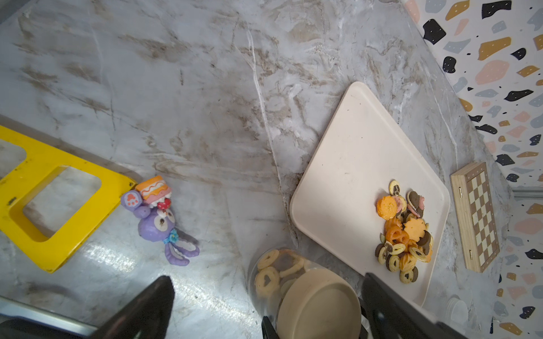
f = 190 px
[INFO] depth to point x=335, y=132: 311 mm
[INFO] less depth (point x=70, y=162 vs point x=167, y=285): Point x=167, y=285
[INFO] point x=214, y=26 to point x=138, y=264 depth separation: 39 mm
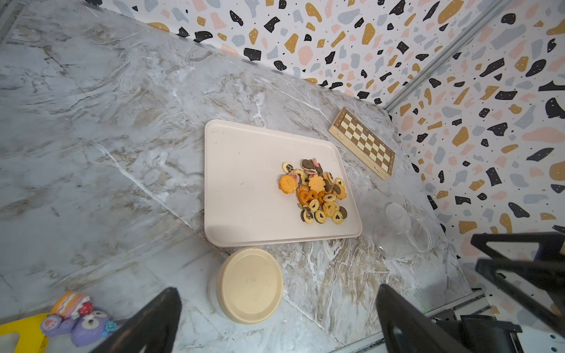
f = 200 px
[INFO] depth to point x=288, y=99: 603 mm
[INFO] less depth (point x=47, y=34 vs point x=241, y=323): Point x=241, y=323
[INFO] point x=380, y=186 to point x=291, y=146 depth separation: 99 mm
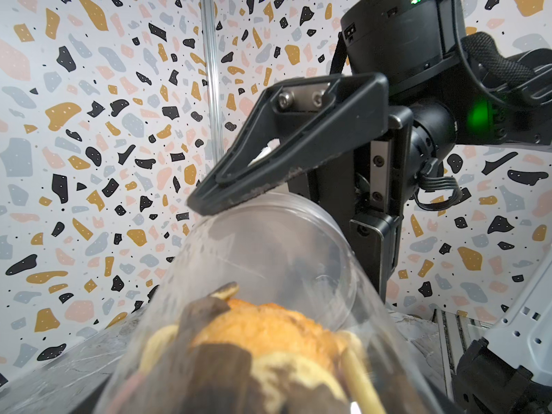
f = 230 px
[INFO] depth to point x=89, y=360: 469 mm
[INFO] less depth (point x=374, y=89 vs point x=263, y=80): Point x=374, y=89
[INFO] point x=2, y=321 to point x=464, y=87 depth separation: 263 mm
